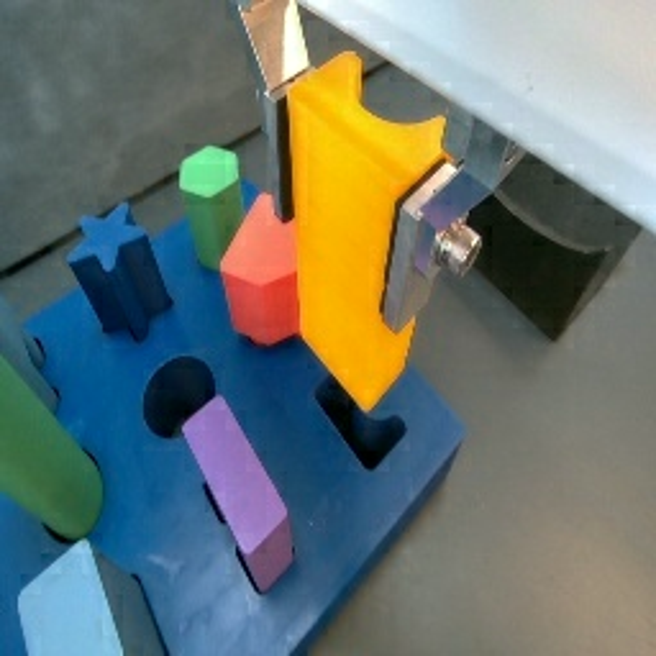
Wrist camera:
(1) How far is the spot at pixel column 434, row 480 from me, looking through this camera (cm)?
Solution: Around 23 cm.
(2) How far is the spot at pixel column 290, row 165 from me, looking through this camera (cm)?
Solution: Around 14 cm.
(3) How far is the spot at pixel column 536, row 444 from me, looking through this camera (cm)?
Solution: Around 28 cm.
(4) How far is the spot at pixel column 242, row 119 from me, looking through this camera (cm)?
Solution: Around 44 cm.
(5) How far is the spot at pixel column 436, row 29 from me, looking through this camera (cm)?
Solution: Around 7 cm.
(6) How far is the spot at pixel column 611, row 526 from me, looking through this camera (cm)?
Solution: Around 25 cm.
